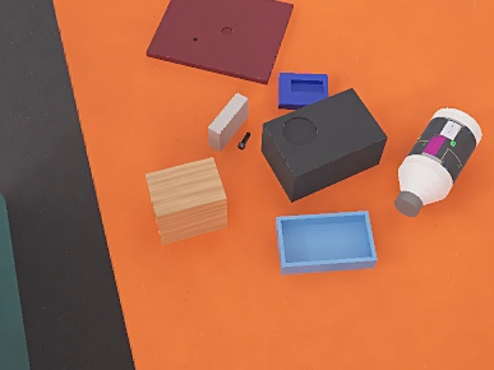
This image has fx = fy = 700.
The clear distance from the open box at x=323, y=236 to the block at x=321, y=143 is 28 millimeters.
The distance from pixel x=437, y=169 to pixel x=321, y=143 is 133 millimeters.
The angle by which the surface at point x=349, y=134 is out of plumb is 90°.
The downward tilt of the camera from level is 61°.
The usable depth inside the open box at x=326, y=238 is 18 millimeters.
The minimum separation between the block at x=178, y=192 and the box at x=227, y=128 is 50 millimeters.
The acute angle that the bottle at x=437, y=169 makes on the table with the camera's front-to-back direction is 33°.
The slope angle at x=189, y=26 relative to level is 0°.
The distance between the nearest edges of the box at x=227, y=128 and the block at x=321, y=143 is 40 millimeters.
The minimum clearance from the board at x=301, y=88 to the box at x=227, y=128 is 41 millimeters.
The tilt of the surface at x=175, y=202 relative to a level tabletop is 0°.
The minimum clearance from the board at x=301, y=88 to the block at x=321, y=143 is 17 millimeters.
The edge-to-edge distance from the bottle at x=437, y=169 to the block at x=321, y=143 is 26 millimeters.
